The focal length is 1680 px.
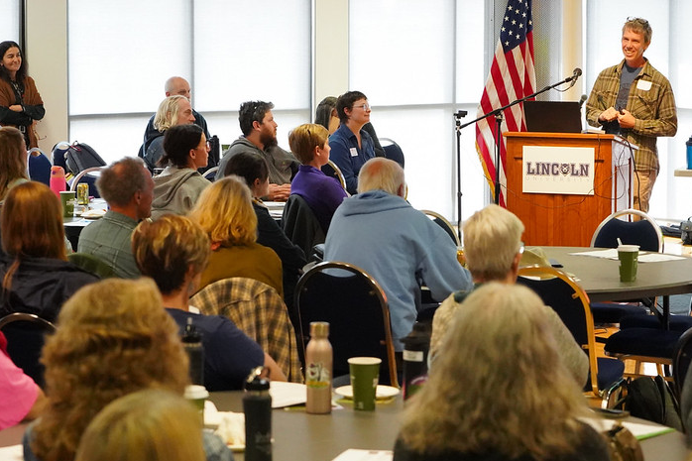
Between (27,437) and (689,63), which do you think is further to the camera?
(689,63)

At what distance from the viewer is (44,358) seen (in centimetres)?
290

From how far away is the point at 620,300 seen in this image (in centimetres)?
705

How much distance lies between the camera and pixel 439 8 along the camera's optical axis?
63.6 ft

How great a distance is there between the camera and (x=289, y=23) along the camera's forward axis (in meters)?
18.4

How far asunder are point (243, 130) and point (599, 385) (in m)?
5.58

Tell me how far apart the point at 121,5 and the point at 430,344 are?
12.9 meters

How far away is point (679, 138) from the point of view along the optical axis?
18.5 m

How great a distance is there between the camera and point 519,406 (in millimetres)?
2795

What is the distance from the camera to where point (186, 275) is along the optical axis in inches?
186

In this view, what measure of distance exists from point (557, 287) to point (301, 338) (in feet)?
3.39

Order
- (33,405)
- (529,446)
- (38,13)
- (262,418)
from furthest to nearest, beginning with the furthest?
(38,13), (33,405), (262,418), (529,446)

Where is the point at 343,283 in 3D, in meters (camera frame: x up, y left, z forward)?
(-0.20, 0.01, 6.34)

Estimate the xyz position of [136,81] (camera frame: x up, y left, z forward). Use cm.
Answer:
(155, 218, 1745)

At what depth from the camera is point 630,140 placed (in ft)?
42.4

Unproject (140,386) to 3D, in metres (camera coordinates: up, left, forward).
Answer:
(-0.26, 0.35, 2.84)

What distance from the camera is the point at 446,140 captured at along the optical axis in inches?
782

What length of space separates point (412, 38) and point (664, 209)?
3.46 metres

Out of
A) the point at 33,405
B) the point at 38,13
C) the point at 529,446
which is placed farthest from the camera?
the point at 38,13

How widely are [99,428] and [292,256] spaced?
6.13 meters

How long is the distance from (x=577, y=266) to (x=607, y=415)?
12.8 ft

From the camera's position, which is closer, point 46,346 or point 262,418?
point 46,346

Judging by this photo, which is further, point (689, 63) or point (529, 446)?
point (689, 63)
